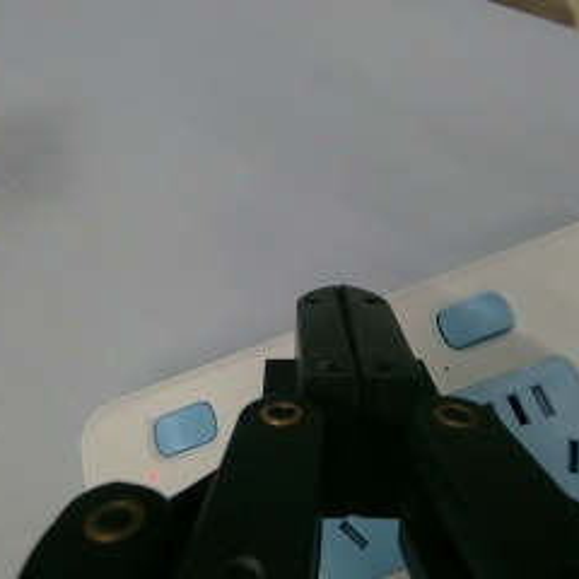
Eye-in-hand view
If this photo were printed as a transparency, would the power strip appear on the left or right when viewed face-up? Right
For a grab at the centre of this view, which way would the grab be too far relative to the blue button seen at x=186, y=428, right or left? Right
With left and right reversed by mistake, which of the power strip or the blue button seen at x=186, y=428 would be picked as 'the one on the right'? The blue button
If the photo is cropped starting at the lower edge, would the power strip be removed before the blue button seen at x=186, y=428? No
